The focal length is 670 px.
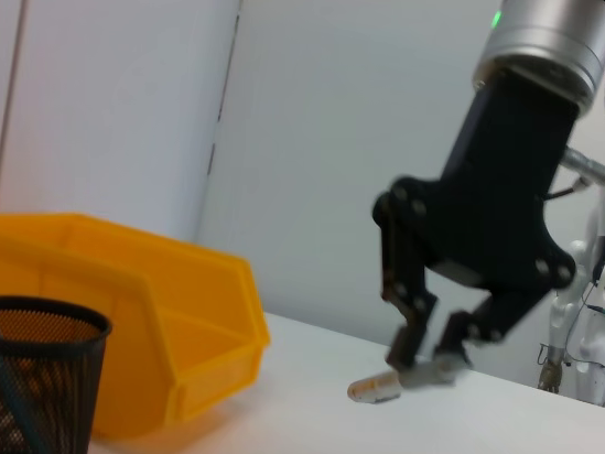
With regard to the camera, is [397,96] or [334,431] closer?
[334,431]

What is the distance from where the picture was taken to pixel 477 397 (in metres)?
0.704

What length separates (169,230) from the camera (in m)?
0.870

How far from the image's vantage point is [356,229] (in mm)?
880

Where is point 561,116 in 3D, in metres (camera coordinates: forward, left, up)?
(0.323, -0.124, 0.053)

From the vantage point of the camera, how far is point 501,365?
2.467m

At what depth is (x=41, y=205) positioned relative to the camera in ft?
2.028

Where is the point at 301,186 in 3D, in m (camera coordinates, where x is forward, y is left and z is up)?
(0.900, 0.001, 0.054)

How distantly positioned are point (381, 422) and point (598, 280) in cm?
143.4

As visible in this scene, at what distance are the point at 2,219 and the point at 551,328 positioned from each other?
6.796 ft

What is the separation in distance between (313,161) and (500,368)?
72.28 inches

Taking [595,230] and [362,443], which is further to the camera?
[595,230]

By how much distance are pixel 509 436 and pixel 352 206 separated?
37.0 centimetres

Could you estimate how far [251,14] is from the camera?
905 mm

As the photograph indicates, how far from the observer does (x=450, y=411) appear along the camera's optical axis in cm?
64.5

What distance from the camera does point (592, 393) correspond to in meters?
1.703

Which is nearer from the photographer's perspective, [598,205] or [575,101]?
[575,101]

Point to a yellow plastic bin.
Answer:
(179, 305)
